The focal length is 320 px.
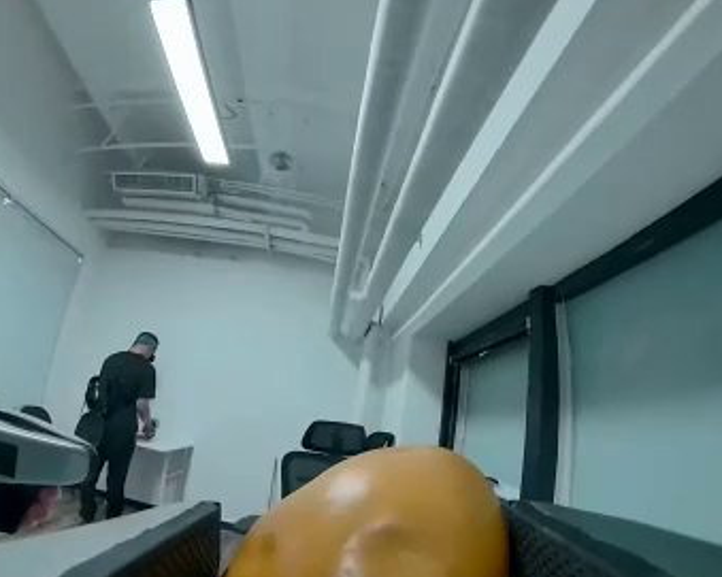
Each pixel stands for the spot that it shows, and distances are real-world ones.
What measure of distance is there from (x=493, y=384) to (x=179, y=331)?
2857 mm

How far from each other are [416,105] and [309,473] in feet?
8.09

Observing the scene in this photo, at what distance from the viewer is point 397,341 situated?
8.612 feet

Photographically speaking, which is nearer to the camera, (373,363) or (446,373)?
(446,373)

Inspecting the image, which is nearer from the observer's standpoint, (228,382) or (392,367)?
(392,367)

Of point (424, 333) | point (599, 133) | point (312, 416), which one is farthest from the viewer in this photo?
point (312, 416)

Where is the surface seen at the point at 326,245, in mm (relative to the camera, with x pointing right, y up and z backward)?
(-319, 405, -3056)

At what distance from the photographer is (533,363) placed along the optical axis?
114.4 centimetres

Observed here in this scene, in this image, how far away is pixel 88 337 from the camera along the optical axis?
2.69m

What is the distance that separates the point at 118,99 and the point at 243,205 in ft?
5.01

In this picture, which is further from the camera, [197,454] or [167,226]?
[167,226]

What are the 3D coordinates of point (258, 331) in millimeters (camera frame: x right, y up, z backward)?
(-1012, -403, -3083)

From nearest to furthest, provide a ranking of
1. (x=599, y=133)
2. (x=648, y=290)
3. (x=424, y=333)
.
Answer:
(x=599, y=133)
(x=648, y=290)
(x=424, y=333)

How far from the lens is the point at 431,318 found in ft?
5.72

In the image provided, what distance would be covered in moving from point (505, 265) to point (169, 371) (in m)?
3.03

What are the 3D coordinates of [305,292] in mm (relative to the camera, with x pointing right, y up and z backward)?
(-571, -37, -3313)

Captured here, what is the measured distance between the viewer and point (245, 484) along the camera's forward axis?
250.7 cm

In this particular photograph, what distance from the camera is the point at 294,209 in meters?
3.10

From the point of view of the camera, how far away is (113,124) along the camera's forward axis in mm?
2540

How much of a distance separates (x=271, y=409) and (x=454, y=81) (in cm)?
284.1

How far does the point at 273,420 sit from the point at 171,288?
1.73 meters

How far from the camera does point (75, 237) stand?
271.4 cm

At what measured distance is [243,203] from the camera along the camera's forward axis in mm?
3082
